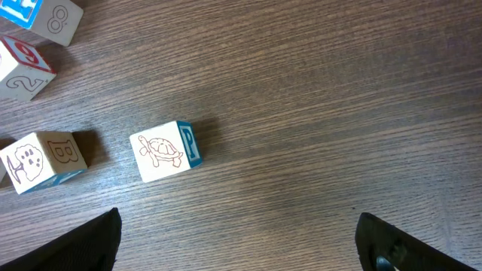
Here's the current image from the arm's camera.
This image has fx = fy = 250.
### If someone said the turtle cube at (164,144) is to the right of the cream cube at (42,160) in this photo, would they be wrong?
no

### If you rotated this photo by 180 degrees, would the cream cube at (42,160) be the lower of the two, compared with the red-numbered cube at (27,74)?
no

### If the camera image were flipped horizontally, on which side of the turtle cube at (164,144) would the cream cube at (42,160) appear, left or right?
right

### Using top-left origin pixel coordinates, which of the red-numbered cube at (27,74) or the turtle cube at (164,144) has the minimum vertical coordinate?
the red-numbered cube

